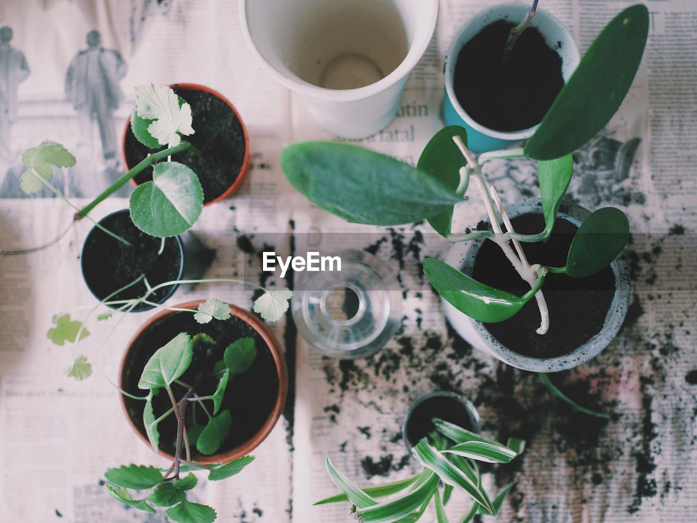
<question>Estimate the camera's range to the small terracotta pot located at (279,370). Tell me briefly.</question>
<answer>About 18.1 inches.</answer>
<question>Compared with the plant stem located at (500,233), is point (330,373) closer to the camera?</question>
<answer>no</answer>
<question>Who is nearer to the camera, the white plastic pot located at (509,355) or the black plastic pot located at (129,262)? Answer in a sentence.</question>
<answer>The nearer one is the white plastic pot.</answer>
